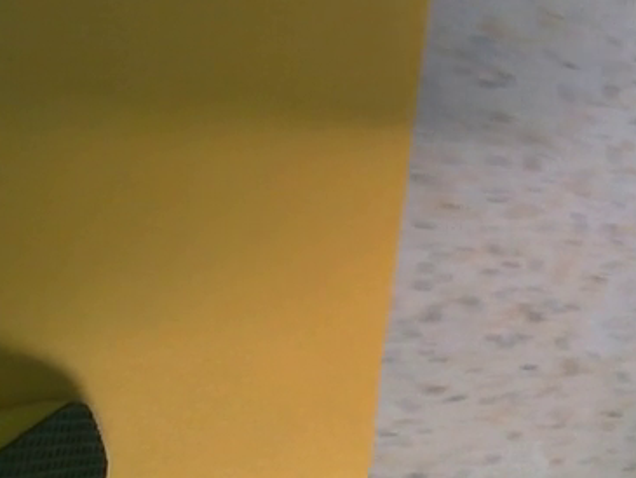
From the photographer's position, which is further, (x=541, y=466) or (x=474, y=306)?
(x=541, y=466)

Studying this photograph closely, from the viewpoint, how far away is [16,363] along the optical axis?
9.4 centimetres

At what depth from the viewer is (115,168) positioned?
9.2cm

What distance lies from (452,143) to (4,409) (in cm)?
7.7

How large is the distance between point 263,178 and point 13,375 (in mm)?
41

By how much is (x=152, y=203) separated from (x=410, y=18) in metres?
0.05

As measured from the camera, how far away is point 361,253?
0.376 ft

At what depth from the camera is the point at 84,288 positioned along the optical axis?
9.5 cm

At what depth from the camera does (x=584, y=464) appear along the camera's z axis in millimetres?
167

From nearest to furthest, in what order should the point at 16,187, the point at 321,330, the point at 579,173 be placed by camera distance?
the point at 16,187
the point at 321,330
the point at 579,173

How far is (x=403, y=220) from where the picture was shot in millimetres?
117

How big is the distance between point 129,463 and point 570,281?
0.307 ft

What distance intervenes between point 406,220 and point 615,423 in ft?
0.31

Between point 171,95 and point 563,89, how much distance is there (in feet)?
0.25

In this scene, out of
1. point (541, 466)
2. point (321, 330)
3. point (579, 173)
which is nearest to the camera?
point (321, 330)

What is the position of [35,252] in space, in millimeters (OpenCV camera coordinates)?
(-35, 1, 91)

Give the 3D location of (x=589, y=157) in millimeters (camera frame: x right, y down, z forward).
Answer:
(57, -17, 136)

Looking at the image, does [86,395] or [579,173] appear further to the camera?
[579,173]

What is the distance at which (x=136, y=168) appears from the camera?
0.09 meters

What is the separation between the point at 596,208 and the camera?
0.464 feet

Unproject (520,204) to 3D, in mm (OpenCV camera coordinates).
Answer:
(40, -7, 130)

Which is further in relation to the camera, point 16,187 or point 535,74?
point 535,74

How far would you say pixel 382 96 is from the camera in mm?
107
